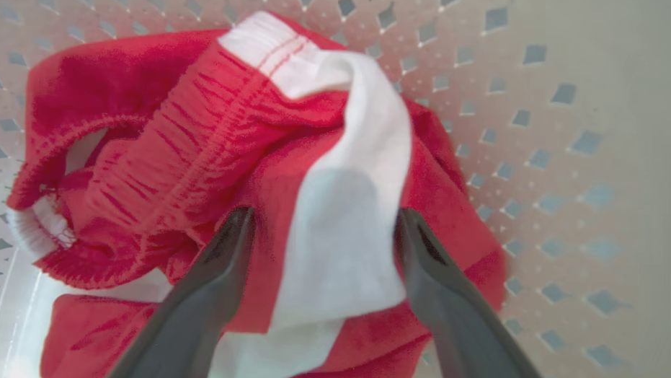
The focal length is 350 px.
Report the depth value at the spot at [458, 172].
Answer:
approximately 5.4 in
Compared with the spot at [51, 161], is the spot at [135, 177] farther from the camera?
Answer:
no
How far is the spot at [51, 161] from the gathered red waistband at pixel [179, 160]?
Answer:
approximately 2.5 in
what's the real distance the spot at [295, 16] to the spot at [43, 322]
Answer:
approximately 6.9 in
Depth of the spot at [107, 242] from the viewer?
Answer:
approximately 5.2 in
Please estimate how far the spot at [135, 177] lies from the spot at [489, 335].
Answer:
approximately 3.7 in
With the gathered red waistband at pixel [179, 160] as zero, what's the depth of the spot at [43, 322]?
Answer:
approximately 2.3 in
